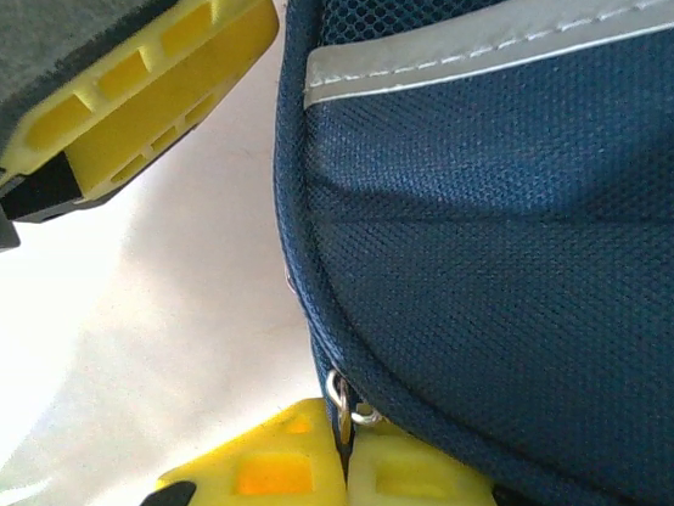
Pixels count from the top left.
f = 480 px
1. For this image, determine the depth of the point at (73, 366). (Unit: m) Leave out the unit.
0.296
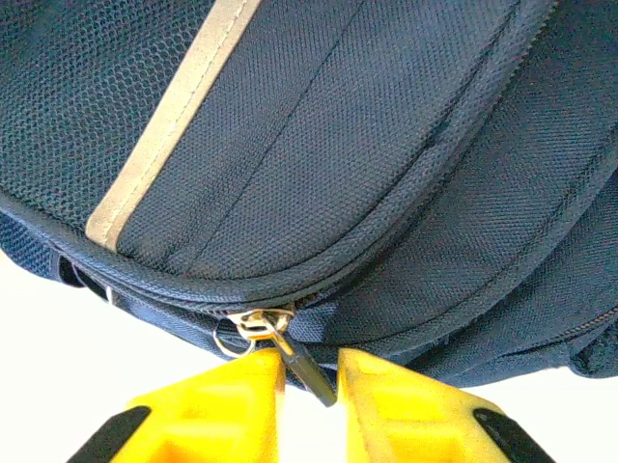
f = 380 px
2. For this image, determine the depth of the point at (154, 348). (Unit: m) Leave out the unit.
0.232
